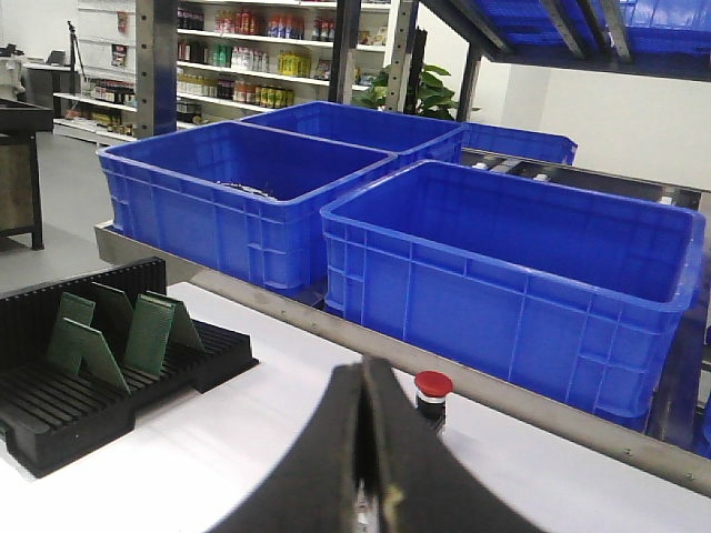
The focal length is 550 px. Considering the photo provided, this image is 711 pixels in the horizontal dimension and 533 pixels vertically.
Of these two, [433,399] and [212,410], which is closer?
[433,399]

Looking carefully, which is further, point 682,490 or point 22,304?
point 22,304

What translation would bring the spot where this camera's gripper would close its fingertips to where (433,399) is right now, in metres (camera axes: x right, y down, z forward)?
(0.076, 0.109, 0.414)

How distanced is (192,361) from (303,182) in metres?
0.567

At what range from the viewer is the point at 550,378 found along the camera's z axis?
0.610 m

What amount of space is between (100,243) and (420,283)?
65.1 centimetres

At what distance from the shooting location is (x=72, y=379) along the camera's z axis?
55.9 cm

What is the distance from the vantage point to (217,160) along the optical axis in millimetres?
1160

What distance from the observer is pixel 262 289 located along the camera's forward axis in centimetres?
81.4

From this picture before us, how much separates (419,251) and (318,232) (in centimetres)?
21.4

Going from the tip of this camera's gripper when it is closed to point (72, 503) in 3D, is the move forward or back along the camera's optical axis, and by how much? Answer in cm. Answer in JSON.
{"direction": "forward", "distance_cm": 33.0}

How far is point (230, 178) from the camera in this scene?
46.98 inches

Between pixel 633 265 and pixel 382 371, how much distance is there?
0.806 m

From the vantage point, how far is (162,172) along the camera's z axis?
33.28 inches

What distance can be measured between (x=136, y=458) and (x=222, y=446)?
3.04 inches

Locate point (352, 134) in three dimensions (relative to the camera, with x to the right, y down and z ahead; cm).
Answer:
(0.1, -29.9, 137.4)

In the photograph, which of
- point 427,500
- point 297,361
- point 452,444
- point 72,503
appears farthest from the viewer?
point 297,361

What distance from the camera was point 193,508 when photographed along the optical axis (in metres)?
0.456

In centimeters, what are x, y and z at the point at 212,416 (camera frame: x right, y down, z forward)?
(-14.5, 17.0, 57.2)

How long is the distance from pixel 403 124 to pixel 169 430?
0.931m

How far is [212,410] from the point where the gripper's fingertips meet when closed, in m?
0.508

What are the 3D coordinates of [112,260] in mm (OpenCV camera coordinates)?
(-440, 12, 1012)

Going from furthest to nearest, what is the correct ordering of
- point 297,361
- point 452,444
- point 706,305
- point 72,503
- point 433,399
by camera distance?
point 706,305 > point 297,361 > point 452,444 > point 433,399 > point 72,503

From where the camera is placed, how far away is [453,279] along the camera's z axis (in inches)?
24.83

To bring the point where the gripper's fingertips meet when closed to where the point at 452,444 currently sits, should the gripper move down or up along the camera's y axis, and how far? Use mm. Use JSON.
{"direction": "down", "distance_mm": 166}

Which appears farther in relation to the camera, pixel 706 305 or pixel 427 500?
pixel 706 305

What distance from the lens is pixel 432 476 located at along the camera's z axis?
0.073 meters
